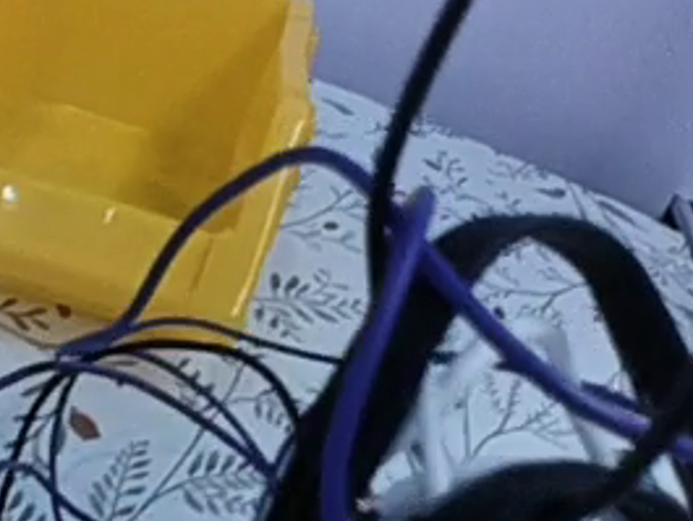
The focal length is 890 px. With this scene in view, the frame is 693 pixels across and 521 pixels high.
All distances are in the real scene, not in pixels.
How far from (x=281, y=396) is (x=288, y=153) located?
7.3 cm

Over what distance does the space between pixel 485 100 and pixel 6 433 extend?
1.431 feet

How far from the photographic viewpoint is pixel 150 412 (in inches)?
9.44

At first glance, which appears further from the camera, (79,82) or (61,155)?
(79,82)

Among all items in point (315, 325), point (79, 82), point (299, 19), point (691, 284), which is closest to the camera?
point (315, 325)

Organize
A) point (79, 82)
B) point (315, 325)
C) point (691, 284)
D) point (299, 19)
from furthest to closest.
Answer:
point (691, 284) > point (79, 82) > point (299, 19) > point (315, 325)

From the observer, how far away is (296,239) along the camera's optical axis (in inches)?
13.81

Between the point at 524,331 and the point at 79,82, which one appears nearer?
the point at 524,331

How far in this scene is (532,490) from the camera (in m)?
0.080

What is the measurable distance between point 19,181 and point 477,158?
31.5 cm

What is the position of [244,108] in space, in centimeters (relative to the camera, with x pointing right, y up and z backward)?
(-4.0, 6.1, -35.2)

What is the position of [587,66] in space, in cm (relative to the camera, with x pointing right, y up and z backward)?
(15.8, 12.6, -56.2)

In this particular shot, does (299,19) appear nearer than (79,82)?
Yes

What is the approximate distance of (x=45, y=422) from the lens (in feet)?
0.729

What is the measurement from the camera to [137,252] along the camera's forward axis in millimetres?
234

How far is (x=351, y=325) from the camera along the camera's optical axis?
0.312 m

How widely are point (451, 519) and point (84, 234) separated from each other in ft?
0.580

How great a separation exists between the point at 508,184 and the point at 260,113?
0.745ft

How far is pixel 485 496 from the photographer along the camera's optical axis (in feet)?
0.258

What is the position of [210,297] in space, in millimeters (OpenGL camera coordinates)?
(-36, -10, -235)

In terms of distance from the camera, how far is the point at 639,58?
1.820 feet

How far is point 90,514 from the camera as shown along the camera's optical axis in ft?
0.664

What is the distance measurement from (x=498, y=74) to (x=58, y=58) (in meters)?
0.306
